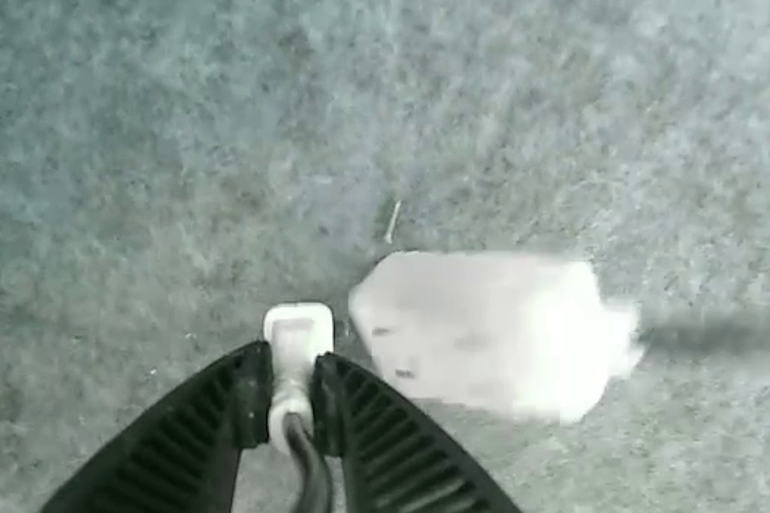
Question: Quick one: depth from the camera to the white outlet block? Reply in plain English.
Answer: The distance between the lens and the white outlet block is 6.7 in.

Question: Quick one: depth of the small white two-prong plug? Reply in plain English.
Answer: The distance between the lens and the small white two-prong plug is 6.1 in.

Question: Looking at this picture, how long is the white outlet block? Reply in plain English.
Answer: Physically, the white outlet block is about 3.1 in in length.

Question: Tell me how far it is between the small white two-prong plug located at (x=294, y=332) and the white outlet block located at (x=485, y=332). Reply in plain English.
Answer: As the crow flies, the small white two-prong plug to the white outlet block is 2.0 in.

